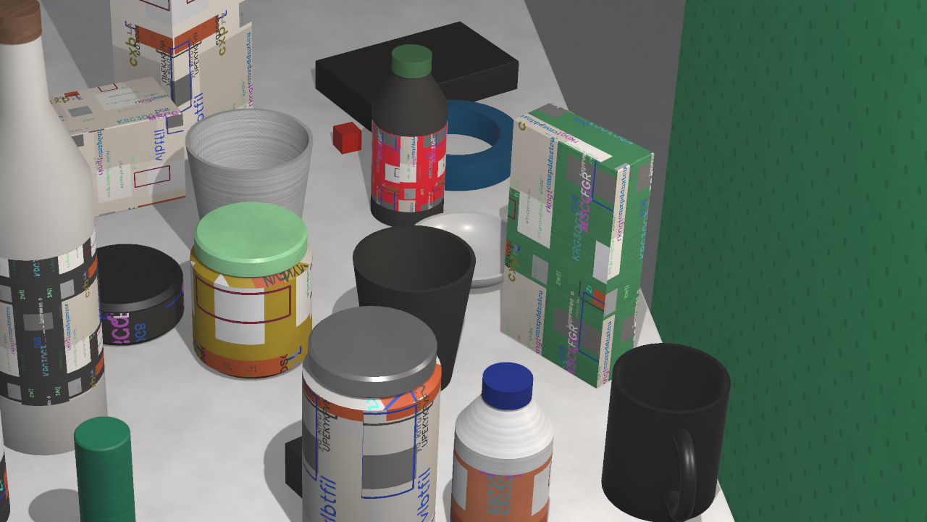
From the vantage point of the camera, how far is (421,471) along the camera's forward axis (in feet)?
3.914

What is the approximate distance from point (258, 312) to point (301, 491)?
13.6cm

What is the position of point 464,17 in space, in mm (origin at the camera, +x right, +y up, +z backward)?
(1, 224, -1858)

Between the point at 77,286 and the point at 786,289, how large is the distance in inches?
43.53

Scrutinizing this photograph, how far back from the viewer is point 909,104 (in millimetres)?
1802

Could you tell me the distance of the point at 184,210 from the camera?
1.556m

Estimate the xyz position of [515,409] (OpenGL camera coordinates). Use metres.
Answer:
(0.030, -0.087, -1.181)

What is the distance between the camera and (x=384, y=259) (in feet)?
4.507

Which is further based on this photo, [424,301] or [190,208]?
[190,208]

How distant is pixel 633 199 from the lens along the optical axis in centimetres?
131.7

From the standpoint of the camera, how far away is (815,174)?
2069 millimetres

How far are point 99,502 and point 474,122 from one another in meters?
0.585

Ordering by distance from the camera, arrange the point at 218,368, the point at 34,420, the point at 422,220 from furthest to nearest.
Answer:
the point at 422,220 > the point at 218,368 > the point at 34,420

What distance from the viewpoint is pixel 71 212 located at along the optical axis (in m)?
1.215

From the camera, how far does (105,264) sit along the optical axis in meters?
1.425

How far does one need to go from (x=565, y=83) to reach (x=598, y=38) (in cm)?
20.3

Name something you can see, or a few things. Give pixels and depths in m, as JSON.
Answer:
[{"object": "can", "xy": [138, 293], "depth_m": 1.396}, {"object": "box", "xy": [452, 69], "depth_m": 1.711}]

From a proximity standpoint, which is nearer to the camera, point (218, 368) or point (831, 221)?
point (218, 368)
